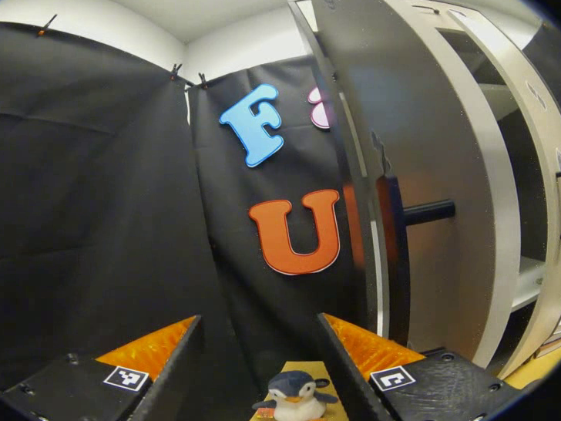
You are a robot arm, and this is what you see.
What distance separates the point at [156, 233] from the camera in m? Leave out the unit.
0.725
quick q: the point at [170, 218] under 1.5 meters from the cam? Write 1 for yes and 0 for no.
1
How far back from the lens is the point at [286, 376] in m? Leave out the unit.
0.437
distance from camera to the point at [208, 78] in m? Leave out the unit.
1.014
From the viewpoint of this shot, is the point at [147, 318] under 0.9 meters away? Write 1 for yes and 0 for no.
1
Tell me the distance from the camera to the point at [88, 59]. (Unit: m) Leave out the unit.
0.454
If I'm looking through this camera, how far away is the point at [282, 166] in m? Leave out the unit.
0.947
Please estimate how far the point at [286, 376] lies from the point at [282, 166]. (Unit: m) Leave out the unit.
0.801
